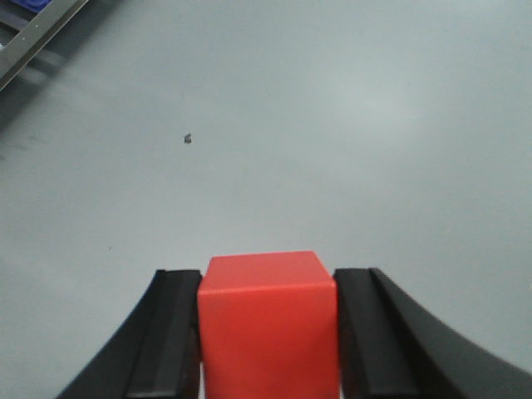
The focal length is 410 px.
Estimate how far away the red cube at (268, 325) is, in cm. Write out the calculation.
Physical span ≈ 3.3 cm
Edge pixels: (199, 328), (336, 324)
Span in the image = sqrt((336 - 199)^2 + (328 - 324)^2) = 137 px
Depth = focal length * physical span / span in the image = 410 * 3.3 / 137 = 9.9 cm
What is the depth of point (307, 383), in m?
0.102
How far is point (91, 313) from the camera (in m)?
0.993
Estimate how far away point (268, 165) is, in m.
1.049
